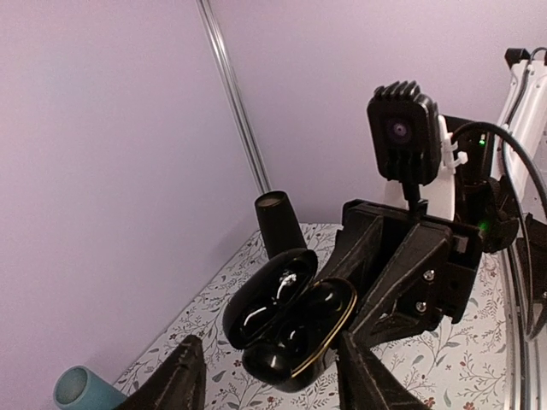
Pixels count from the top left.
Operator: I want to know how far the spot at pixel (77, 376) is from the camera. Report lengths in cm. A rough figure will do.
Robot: 29
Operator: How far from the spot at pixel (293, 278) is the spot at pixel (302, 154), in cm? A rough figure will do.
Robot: 75
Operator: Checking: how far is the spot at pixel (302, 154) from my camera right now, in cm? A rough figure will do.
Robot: 85
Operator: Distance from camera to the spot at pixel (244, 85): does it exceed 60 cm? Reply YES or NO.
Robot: YES
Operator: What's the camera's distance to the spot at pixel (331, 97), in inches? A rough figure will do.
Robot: 28
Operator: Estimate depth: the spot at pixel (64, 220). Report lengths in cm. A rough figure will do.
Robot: 45
